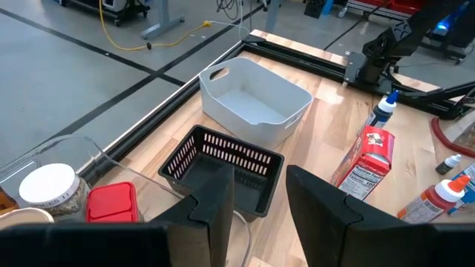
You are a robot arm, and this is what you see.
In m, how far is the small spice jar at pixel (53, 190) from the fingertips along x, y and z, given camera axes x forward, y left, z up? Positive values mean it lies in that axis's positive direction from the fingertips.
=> (0.114, 0.185, -0.032)
